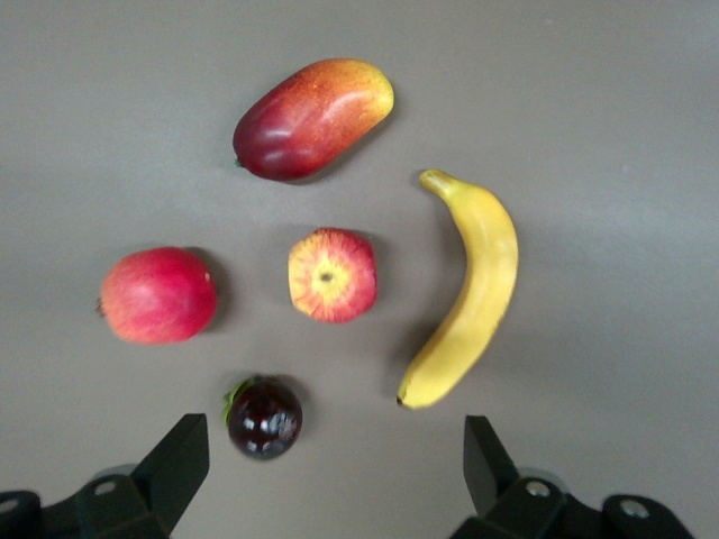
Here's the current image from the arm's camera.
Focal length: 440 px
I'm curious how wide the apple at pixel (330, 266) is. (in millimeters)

60 millimeters

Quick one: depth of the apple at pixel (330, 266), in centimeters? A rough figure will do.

30 centimeters

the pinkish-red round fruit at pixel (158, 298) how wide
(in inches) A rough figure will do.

3 inches

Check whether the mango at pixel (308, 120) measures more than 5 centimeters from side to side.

yes

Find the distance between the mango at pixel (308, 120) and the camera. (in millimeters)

294 millimeters

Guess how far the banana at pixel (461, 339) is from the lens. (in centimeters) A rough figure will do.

33 centimeters

